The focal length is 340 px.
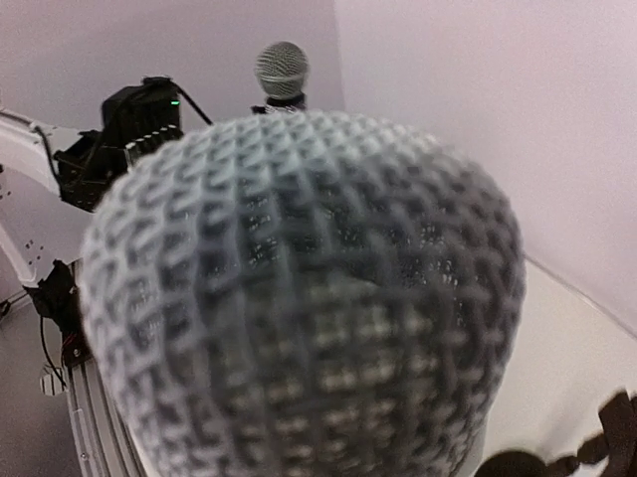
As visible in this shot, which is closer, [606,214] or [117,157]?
[117,157]

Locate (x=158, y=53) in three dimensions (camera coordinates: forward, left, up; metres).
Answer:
(0.564, 0.303, 0.369)

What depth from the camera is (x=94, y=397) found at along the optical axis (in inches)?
17.02

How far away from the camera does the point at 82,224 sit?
2.123ft

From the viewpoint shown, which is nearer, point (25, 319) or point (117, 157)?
point (117, 157)

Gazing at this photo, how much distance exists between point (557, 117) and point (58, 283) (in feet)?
2.833

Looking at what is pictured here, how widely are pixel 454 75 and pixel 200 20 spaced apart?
51.2 cm

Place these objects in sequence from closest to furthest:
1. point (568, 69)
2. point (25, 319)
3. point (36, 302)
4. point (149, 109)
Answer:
1. point (149, 109)
2. point (568, 69)
3. point (36, 302)
4. point (25, 319)

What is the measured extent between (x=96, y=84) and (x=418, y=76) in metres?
0.646

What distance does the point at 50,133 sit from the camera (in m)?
0.283

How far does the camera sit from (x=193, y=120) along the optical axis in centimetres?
68.6

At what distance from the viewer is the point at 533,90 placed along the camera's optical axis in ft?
1.427

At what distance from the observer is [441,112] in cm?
62.9

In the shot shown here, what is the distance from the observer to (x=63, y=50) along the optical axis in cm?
45.1

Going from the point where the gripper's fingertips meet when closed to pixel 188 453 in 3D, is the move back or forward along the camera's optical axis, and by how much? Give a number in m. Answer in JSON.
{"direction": "back", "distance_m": 0.051}

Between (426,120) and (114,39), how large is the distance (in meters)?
0.655

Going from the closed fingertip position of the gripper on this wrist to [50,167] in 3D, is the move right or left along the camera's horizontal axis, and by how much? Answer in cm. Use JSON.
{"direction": "left", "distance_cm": 26.7}

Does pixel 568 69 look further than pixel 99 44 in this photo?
No

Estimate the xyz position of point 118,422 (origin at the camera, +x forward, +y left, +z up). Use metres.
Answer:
(0.403, 0.286, -0.273)

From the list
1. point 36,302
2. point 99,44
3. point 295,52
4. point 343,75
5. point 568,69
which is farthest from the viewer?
point 343,75

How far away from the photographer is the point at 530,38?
389 millimetres

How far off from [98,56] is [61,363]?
22.69 inches

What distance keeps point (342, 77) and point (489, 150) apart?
17.68 inches

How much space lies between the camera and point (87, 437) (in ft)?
1.233

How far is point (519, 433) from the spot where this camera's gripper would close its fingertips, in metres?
0.419

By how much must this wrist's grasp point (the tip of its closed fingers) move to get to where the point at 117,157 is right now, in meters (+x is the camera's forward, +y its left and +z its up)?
(0.178, 0.175, 0.126)

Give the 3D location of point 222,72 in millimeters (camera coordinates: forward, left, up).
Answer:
(663, 192, 361)
